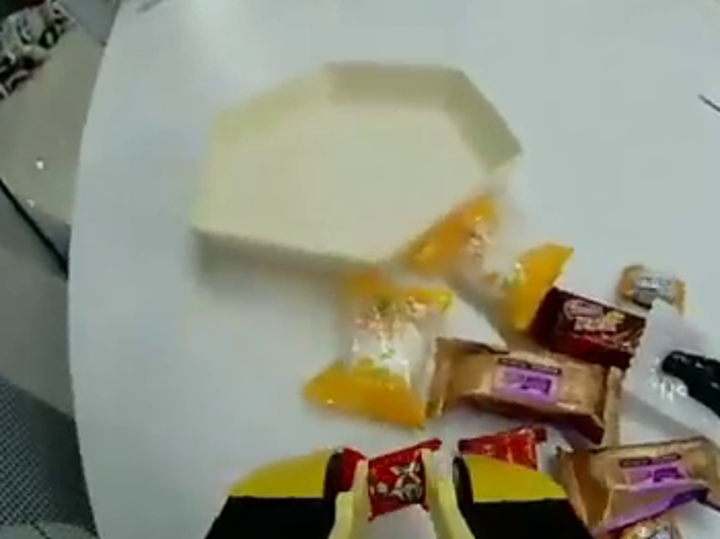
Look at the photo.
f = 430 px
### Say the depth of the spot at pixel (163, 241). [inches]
11 in

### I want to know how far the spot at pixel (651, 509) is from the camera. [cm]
12 cm

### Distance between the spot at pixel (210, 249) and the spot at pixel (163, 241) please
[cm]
4 cm

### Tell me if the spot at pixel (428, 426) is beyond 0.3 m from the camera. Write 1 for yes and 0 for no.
0

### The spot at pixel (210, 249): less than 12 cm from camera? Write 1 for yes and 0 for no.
0

